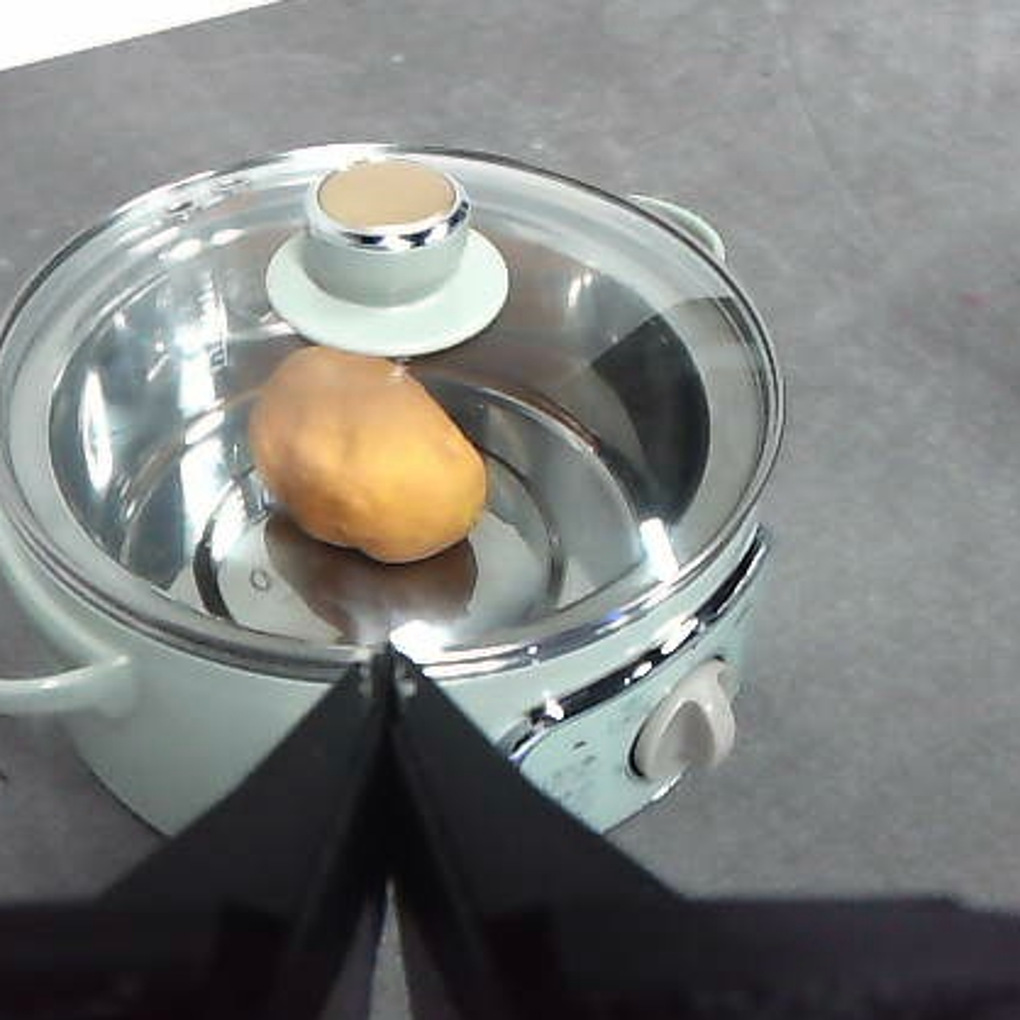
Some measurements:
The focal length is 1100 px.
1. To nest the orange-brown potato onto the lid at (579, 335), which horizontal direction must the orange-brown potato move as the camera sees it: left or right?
right
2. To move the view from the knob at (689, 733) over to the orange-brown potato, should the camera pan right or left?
left
